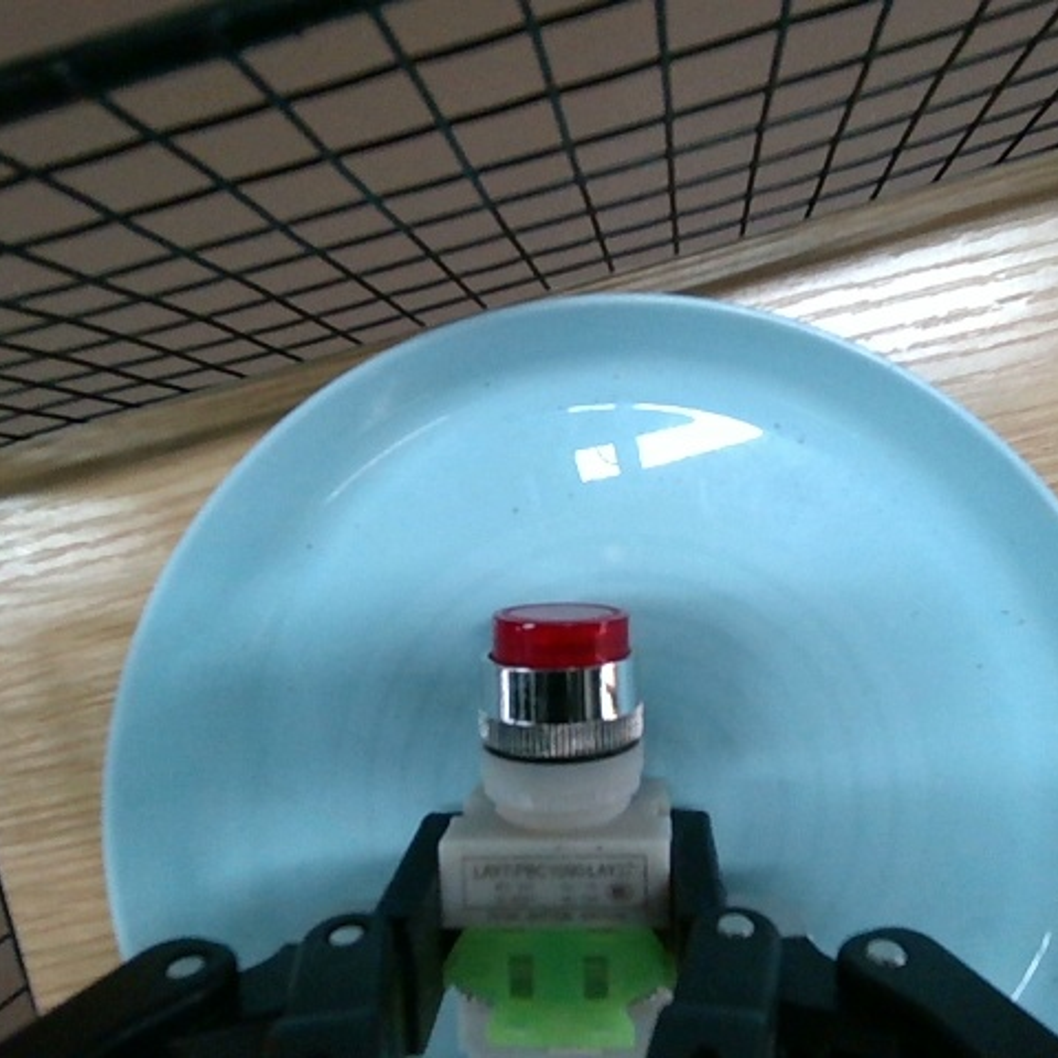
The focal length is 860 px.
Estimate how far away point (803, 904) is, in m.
0.16
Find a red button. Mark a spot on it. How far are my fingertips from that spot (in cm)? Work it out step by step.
Where the fingertips would meet: at (566, 861), depth ~ 16.4 cm
Red button: at (541, 633), depth ~ 14.0 cm
Ahead = object depth - fingertip depth = 14.0 - 16.4 = -2.4 cm
Right of the fingertips ~ -0.3 cm
Down from the fingertips ~ -4.7 cm
Straight-line distance = sqrt(ahead**2 + right**2 + down**2) = sqrt((-2.4)**2 + (-0.3)**2 + (-4.7)**2) = 5.3 cm
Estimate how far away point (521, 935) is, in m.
0.14
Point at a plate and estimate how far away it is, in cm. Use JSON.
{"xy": [893, 673], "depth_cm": 15.4}
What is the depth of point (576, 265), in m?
0.15
